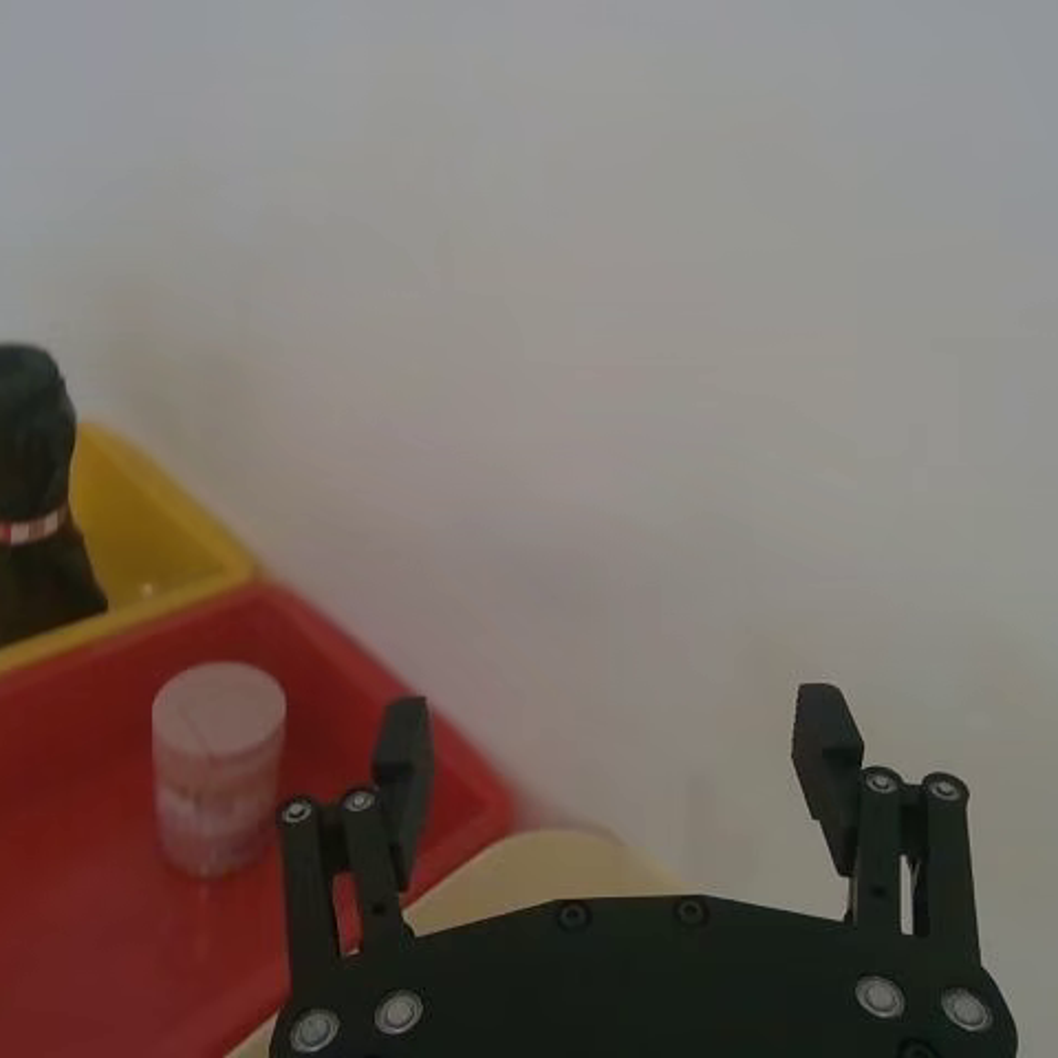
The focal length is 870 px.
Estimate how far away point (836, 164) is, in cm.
22.3
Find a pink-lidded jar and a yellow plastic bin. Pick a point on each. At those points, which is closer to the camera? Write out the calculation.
Pink-lidded jar: pixel (219, 715), depth ~ 33.2 cm
Yellow plastic bin: pixel (162, 556), depth ~ 45.9 cm
Comparison: 33.2 < 45.9
Closer: pink-lidded jar
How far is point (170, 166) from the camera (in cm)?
39.8
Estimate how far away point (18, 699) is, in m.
0.340
